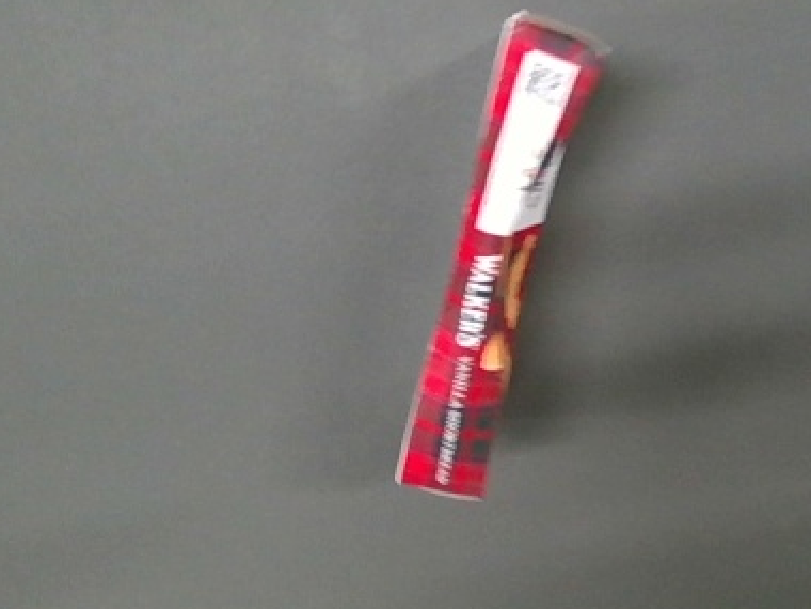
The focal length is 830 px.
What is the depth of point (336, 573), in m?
0.52
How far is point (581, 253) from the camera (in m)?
0.45
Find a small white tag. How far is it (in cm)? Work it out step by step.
Position in the image: (528, 157)
Opposite edges: (507, 233), (553, 55)
Apparent span = √((553 - 507)² + (233 - 55)²) = 184 px
True span ≈ 7.4 cm
Distance = focal length × true span / apparent span = 830 × 7.4 / 184 = 33.4 cm
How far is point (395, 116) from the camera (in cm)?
42.9
